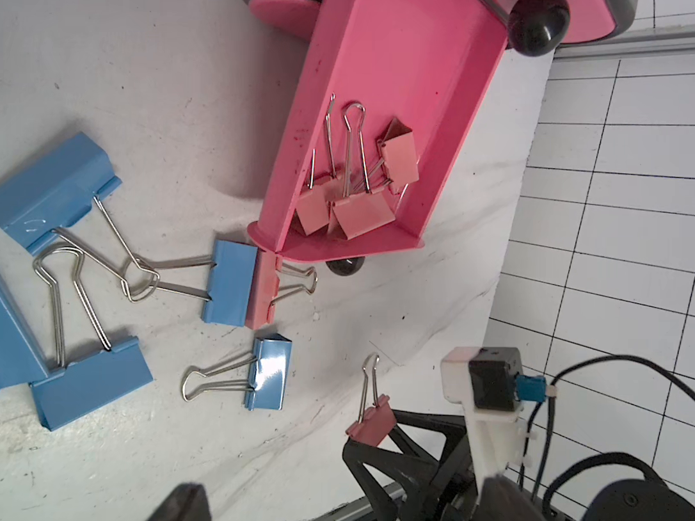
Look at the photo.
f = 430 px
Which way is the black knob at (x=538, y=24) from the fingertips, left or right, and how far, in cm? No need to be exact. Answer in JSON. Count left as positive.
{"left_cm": -11}
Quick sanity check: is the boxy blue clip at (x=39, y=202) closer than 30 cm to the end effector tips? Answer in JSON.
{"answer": true}
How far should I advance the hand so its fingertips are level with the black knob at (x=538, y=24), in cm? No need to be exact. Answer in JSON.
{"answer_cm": 18}
